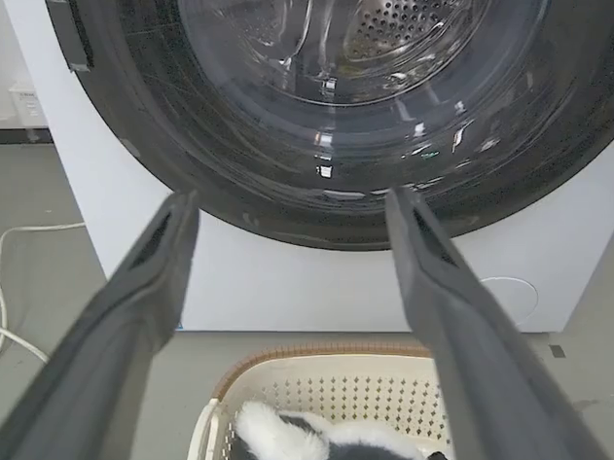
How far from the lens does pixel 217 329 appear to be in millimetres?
657

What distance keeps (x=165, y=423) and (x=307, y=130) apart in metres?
0.406

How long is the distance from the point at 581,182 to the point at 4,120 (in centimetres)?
117.8

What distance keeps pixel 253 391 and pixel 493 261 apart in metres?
0.313

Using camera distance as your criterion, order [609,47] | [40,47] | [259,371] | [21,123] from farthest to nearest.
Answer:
[21,123], [259,371], [40,47], [609,47]

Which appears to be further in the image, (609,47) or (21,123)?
(21,123)

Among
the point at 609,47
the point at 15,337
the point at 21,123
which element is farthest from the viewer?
the point at 21,123

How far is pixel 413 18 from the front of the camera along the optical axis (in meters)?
0.433

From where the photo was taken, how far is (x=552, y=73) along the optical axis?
379mm

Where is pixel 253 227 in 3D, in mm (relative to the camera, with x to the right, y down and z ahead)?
(-54, -4, 483)

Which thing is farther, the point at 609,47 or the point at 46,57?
the point at 46,57

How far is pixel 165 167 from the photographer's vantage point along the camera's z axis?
1.459 ft

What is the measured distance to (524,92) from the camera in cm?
39.6

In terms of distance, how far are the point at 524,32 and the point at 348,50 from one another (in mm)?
159

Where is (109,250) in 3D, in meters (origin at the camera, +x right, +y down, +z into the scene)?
(-0.234, 0.023, 0.564)

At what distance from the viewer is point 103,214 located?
0.529 metres

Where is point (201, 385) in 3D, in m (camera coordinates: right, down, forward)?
(-0.139, 0.206, 0.638)

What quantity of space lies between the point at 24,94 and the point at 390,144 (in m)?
0.907

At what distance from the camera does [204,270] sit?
581 millimetres

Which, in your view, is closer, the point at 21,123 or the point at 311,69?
the point at 311,69

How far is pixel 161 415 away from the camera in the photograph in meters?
0.611

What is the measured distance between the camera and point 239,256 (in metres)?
0.565

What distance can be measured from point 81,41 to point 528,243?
19.61 inches
